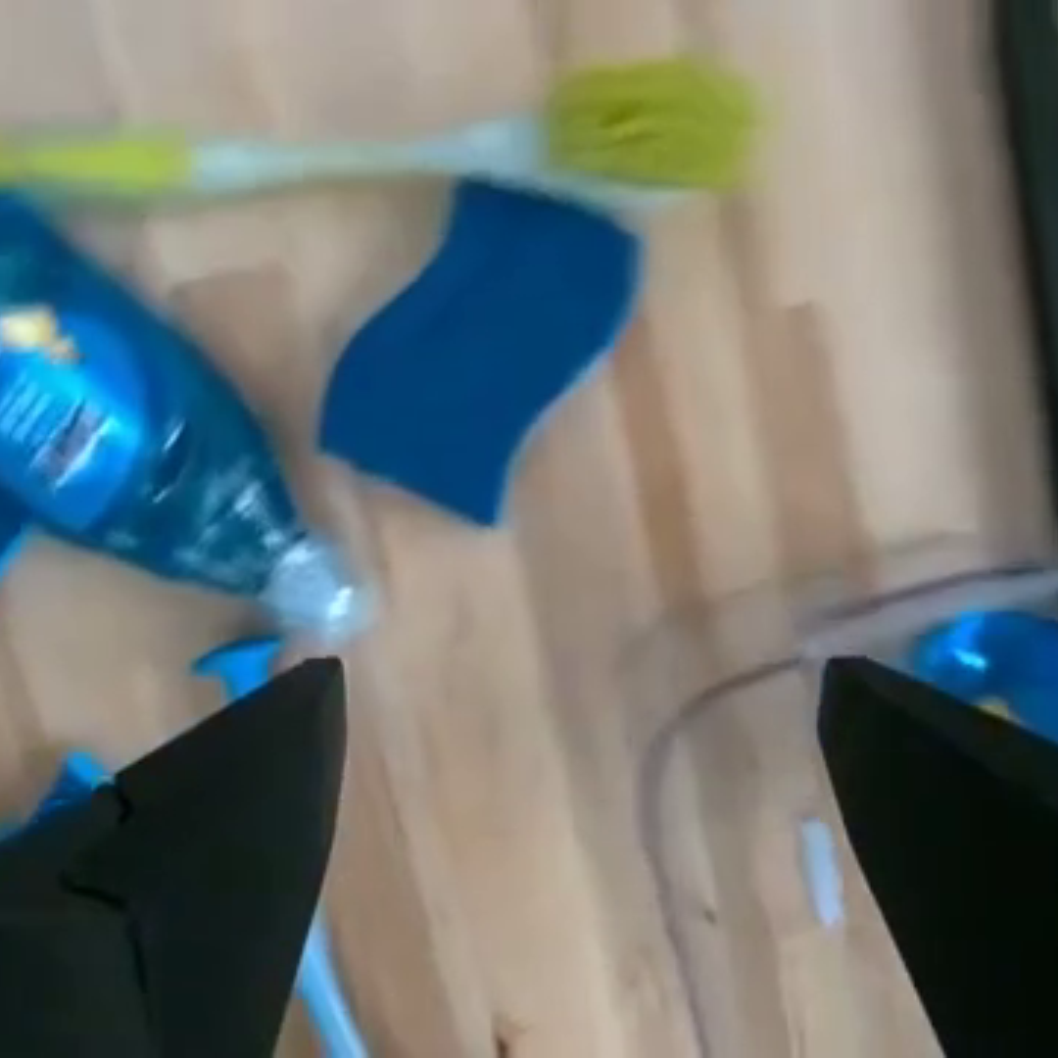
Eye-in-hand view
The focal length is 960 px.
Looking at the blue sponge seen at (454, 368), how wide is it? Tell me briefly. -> 6cm or so.
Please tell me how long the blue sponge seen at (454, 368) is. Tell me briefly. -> I'd guess 10cm.
